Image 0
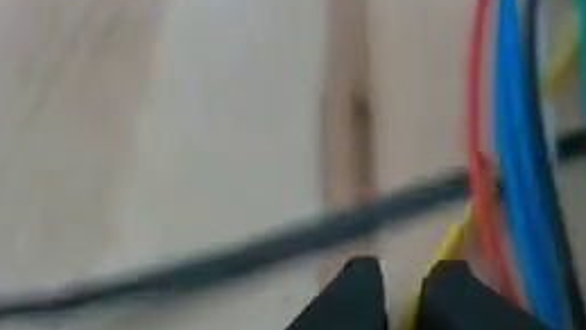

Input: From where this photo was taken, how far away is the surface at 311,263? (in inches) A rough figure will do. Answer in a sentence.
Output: I'd estimate 5 in.
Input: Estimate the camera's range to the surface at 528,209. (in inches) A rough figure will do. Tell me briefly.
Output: About 4 in.
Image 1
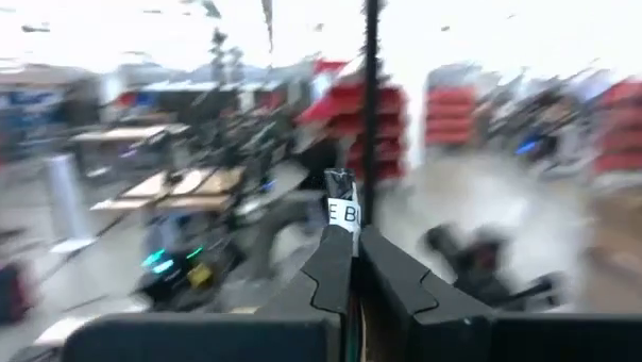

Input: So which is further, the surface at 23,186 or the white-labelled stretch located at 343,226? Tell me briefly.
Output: The surface at 23,186.
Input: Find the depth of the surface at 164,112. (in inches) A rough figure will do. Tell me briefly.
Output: About 143 in from the camera.
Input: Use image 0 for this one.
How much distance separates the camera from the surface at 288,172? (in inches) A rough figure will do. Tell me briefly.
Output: 5 in from the camera.
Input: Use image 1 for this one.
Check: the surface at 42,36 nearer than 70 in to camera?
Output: No.
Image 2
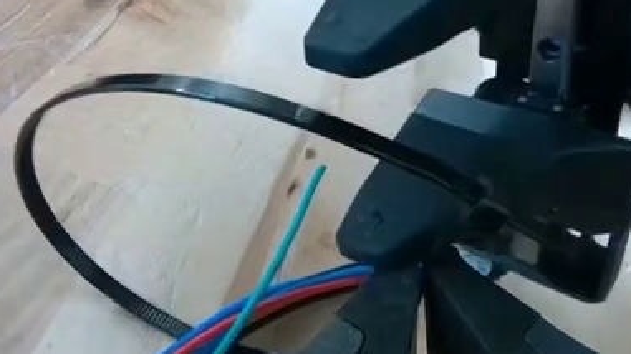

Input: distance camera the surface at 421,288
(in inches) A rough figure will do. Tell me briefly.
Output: Around 3 in.
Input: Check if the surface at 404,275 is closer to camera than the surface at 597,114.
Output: Yes.
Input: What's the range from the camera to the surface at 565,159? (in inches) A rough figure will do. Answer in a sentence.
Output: It's about 4 in away.
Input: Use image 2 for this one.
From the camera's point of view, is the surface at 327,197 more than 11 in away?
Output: No.
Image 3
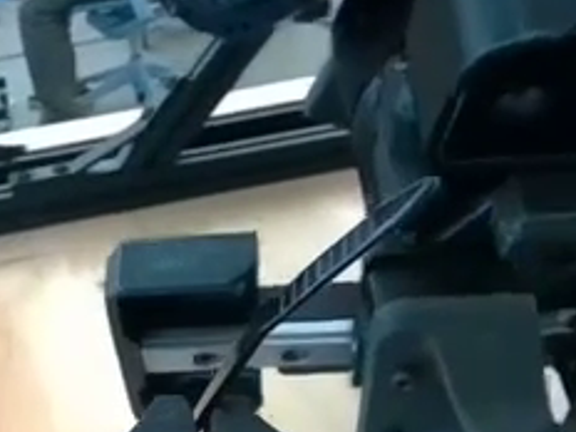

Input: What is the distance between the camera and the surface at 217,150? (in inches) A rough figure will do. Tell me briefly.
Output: Around 18 in.
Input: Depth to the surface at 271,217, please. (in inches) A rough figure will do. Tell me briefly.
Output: 16 in from the camera.
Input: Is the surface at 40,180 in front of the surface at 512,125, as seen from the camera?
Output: No.
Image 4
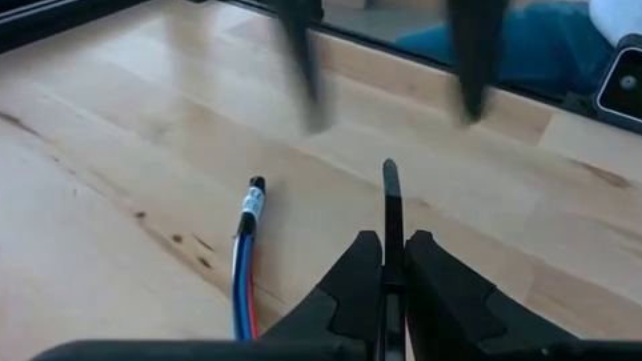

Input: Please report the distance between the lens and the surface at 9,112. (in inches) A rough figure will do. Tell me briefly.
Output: Approximately 12 in.
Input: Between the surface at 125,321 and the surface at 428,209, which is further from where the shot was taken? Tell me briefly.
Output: The surface at 428,209, I'd say.
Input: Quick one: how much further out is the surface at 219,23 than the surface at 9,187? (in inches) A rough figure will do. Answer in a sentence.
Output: The surface at 219,23 is farther by 6 in.
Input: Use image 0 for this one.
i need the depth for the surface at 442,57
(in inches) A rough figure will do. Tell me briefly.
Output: 5 in or so.
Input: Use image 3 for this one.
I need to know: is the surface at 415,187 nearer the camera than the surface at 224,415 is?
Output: No.
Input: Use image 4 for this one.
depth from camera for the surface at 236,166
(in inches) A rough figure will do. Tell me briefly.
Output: Estimated at 10 in.
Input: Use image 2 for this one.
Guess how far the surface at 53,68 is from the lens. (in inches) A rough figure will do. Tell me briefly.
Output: Close to 7 in.
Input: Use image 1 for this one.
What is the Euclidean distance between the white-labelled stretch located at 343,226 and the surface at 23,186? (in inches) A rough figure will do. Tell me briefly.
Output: Around 192 in.
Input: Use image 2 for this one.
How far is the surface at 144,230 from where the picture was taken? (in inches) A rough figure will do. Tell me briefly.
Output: 6 in.
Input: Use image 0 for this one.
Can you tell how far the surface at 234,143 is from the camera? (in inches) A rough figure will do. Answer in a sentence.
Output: It's about 5 in away.
